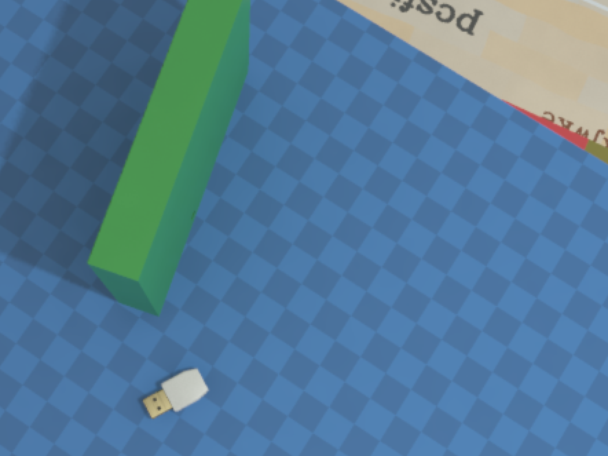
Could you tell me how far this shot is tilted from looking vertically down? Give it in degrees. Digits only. 12
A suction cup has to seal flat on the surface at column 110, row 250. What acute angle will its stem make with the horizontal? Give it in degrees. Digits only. 90
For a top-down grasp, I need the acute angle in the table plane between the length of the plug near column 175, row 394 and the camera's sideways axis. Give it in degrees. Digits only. 29
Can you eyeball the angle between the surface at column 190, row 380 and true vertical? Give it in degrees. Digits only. 85
